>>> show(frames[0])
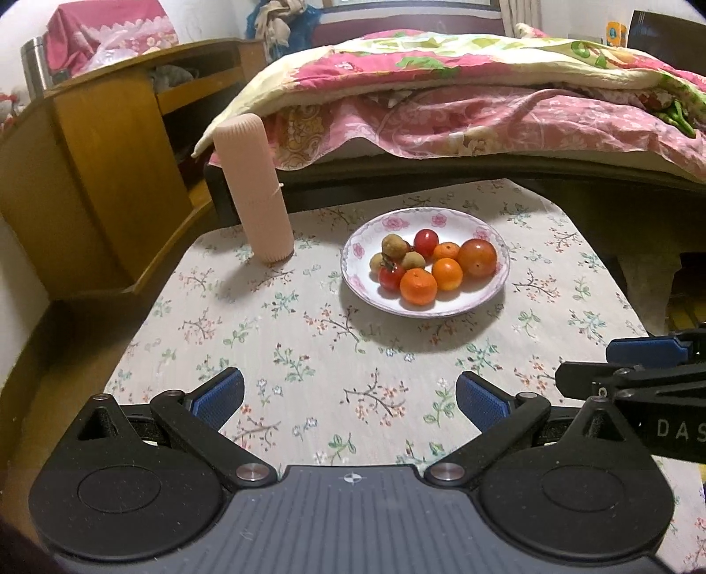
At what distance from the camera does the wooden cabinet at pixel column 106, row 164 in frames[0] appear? 53.6 cm
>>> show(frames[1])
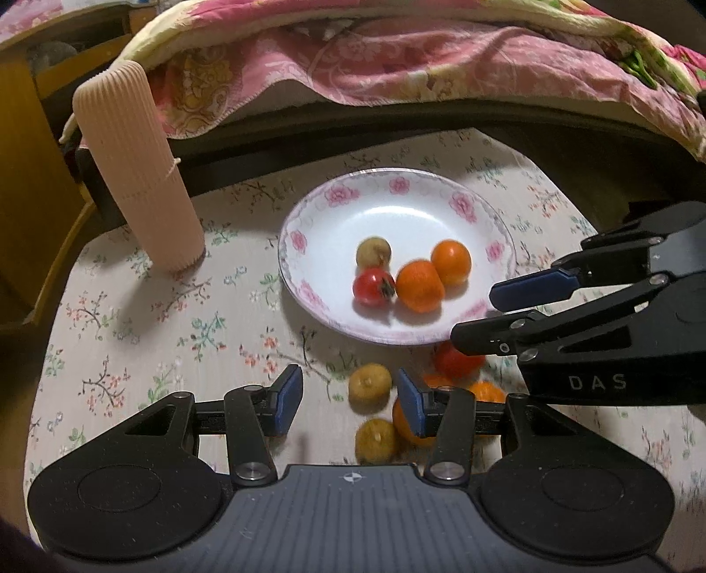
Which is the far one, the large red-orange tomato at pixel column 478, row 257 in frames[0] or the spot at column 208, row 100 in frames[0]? the spot at column 208, row 100 in frames[0]
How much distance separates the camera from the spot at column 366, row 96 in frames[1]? 25.6 cm
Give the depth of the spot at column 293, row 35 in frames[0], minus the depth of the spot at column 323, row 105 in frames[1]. 164.3 cm
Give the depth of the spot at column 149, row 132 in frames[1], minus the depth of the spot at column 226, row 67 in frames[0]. -88.3 cm
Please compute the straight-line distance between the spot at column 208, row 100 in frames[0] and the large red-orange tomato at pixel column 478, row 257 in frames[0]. 113.5 cm
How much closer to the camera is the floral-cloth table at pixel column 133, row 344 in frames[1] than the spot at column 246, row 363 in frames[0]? 8.3 cm
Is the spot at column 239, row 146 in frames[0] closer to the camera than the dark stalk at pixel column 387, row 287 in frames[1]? no
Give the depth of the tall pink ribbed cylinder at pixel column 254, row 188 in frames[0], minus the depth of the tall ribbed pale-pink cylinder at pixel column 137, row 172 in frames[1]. 15.6 cm
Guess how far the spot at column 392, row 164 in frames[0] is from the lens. 42.8 cm
